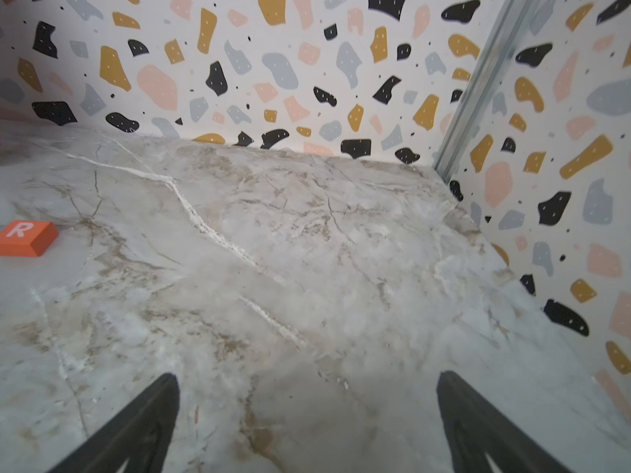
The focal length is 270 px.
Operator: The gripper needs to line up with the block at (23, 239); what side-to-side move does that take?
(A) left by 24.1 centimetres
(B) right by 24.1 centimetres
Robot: A
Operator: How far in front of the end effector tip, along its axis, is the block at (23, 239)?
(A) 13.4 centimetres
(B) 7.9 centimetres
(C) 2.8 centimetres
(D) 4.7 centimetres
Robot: A
